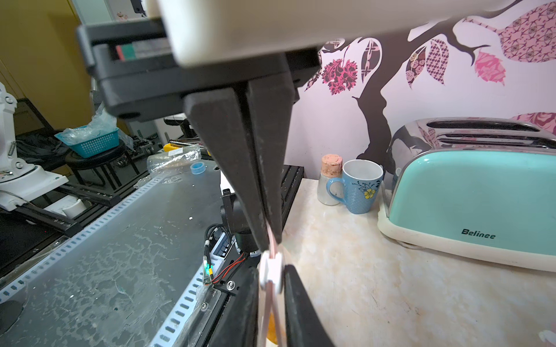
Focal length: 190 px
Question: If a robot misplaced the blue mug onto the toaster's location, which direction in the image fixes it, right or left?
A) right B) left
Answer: B)

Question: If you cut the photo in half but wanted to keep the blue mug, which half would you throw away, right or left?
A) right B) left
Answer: B)

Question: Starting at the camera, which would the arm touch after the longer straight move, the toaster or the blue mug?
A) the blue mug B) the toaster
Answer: A)

